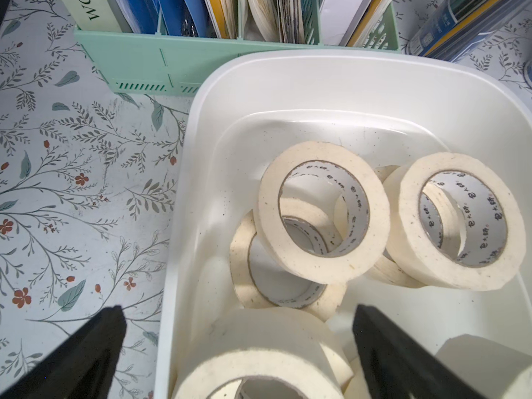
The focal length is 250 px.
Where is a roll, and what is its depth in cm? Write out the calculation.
Position in the image: (327, 161)
Edge pixels: (258, 191), (388, 233)
Apparent span = sqrt((388 - 258)^2 + (233 - 191)^2) = 137 px
Physical span ≈ 11.5 cm
Distance from the camera = focal length * physical span / apparent span = 250 * 11.5 / 137 = 21.0 cm
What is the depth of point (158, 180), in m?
0.291
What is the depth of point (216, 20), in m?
0.272
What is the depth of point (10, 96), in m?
0.313
